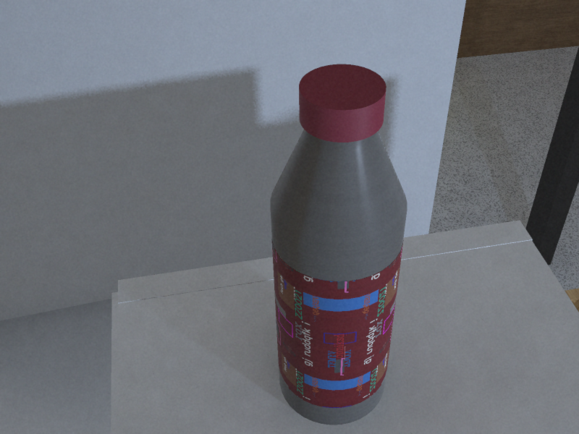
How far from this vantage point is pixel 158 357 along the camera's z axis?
361 mm

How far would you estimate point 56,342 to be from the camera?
72.3 cm

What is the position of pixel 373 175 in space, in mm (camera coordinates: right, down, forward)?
(30, -15, 243)

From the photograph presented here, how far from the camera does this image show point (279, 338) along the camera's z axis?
314mm

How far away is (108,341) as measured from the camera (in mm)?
723

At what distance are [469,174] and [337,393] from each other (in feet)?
6.353

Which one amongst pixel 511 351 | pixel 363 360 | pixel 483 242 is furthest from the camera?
pixel 483 242

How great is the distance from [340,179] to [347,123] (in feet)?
0.074

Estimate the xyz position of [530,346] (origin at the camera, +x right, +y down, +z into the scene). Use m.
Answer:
(0.128, 0.069, 0.361)

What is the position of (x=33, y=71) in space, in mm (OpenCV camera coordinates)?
(-215, -122, 571)

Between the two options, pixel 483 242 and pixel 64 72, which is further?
pixel 64 72

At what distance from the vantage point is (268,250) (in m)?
0.780

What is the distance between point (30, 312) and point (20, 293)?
3.2 centimetres

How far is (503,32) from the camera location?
8.719 feet

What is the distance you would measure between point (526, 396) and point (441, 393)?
42 mm

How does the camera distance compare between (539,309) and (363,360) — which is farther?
(539,309)

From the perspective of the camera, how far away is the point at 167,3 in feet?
1.841

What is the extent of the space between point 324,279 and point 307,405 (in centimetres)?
9.2

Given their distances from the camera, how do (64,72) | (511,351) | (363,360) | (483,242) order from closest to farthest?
1. (363,360)
2. (511,351)
3. (483,242)
4. (64,72)

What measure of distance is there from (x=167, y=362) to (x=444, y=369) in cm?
14.5

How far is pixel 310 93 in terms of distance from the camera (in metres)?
0.230

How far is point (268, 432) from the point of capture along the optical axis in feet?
1.072
